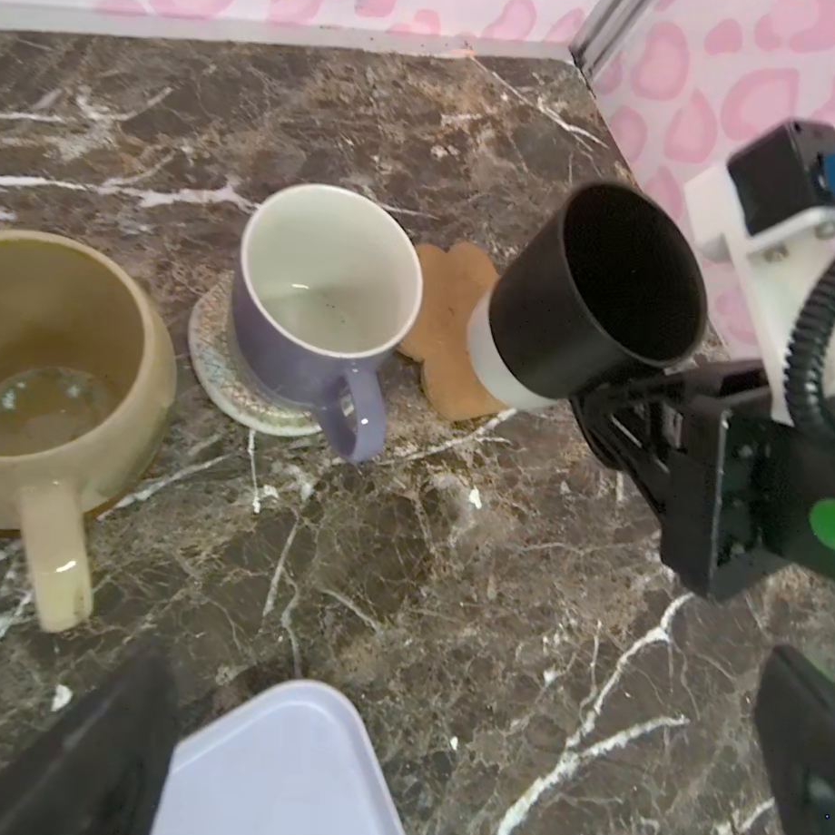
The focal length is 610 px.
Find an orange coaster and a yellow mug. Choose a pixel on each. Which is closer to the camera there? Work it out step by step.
Orange coaster: pixel (457, 270), depth ~ 43.3 cm
Yellow mug: pixel (9, 346), depth ~ 27.0 cm
Depths: 27.0 < 43.3
Closer: yellow mug
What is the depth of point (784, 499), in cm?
19.9
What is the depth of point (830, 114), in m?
0.512
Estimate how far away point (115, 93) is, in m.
0.380
